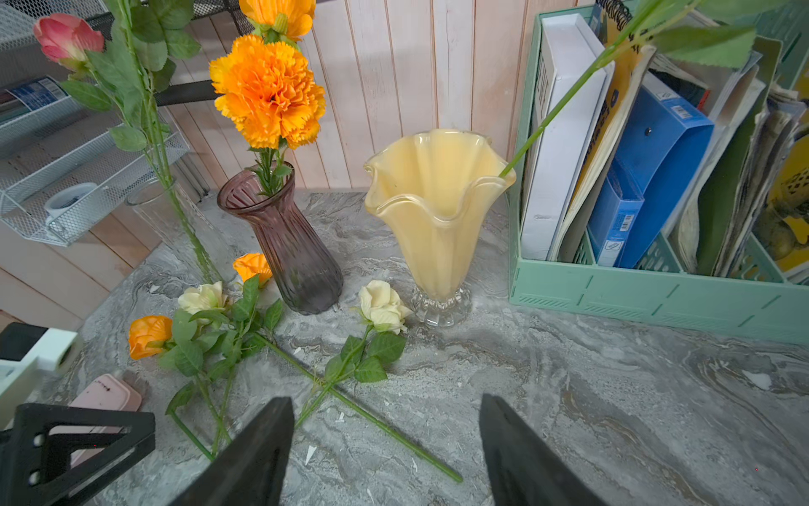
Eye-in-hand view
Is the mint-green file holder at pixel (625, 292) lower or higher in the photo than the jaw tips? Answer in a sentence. The mint-green file holder at pixel (625, 292) is higher in the photo.
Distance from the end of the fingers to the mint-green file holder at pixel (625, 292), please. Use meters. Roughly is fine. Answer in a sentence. The gap between the jaw tips and the mint-green file holder at pixel (625, 292) is about 0.38 meters.
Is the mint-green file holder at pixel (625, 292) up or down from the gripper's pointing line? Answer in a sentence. In the tool frame, pointing straight at the mint-green file holder at pixel (625, 292) requires the gripper to move down.
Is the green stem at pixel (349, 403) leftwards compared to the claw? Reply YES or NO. YES
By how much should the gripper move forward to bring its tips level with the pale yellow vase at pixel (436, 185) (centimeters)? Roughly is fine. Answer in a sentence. Along where the gripper points, the separation between its tips and the pale yellow vase at pixel (436, 185) is 27 centimeters.
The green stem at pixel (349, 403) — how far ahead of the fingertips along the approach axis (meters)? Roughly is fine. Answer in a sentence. Looking down the gripper's axis, the fingertips are behind the green stem at pixel (349, 403) by 0.18 meters.
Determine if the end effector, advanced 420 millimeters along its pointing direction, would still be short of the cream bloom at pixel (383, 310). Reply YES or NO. NO
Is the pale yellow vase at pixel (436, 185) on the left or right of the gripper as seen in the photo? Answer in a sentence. The pale yellow vase at pixel (436, 185) is positioned to the gripper's right.
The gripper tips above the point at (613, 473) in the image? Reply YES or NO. YES.
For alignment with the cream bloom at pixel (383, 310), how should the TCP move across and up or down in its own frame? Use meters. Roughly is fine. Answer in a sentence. The sideways and vertical offset from the gripper's axis to the cream bloom at pixel (383, 310) is 0.01 meters to the left and 0.16 meters down.
